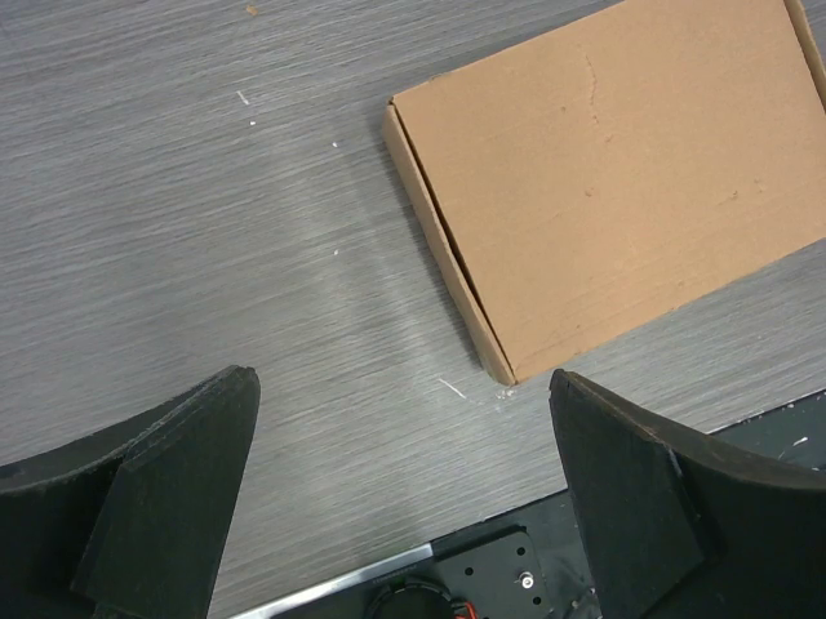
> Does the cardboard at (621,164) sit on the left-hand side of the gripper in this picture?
no
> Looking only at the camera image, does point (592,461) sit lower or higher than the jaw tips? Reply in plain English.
Point (592,461) is lower in the camera image.
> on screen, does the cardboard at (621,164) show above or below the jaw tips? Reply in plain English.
The cardboard at (621,164) appears above the jaw tips in the camera image.
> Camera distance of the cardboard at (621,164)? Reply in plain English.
The distance between the lens and the cardboard at (621,164) is 11.9 in.
